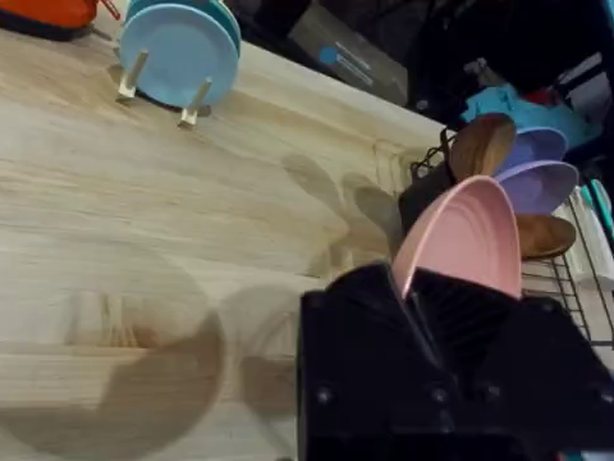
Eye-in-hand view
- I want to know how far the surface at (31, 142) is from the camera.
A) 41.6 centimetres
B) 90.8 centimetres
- A
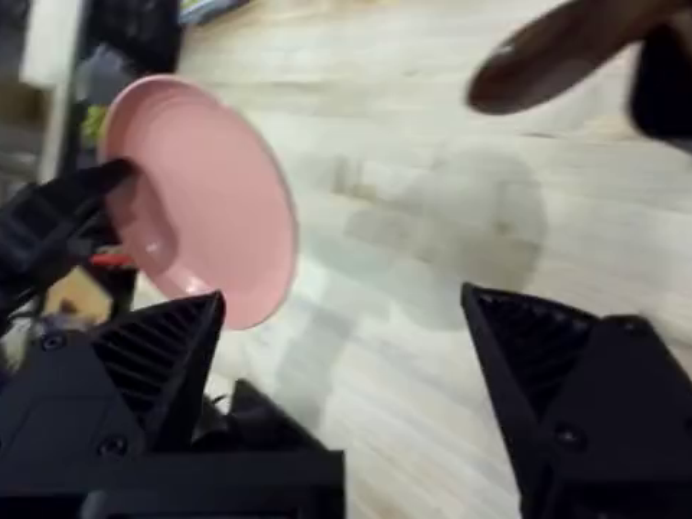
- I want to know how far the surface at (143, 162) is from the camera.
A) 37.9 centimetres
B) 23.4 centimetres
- A
